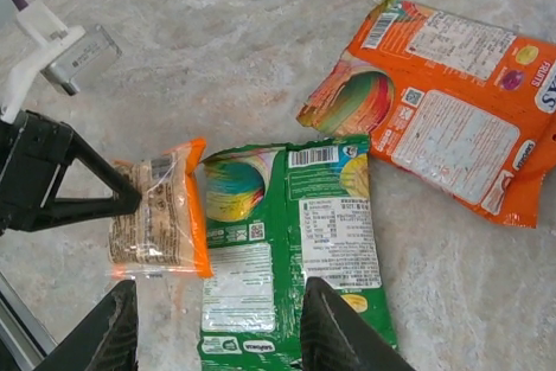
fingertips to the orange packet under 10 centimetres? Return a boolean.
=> false
